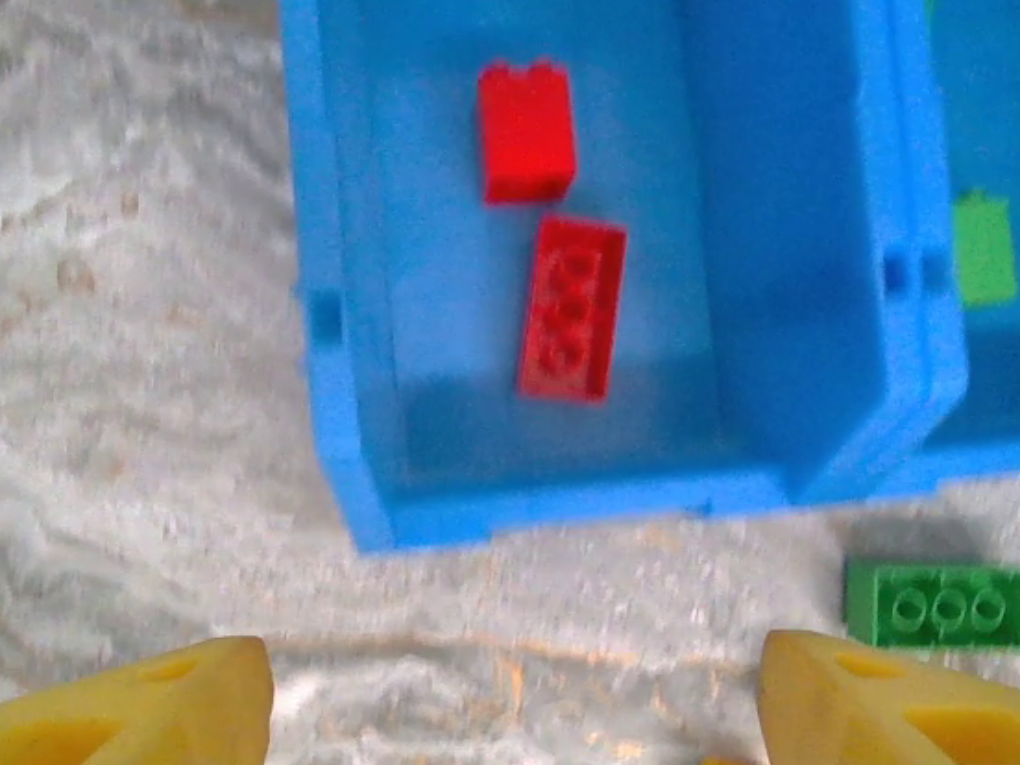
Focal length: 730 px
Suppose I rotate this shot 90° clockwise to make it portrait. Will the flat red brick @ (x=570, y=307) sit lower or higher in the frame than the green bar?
Higher.
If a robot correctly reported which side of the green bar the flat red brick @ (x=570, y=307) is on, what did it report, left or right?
Left.
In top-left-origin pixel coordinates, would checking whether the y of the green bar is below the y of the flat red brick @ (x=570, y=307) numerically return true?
No.
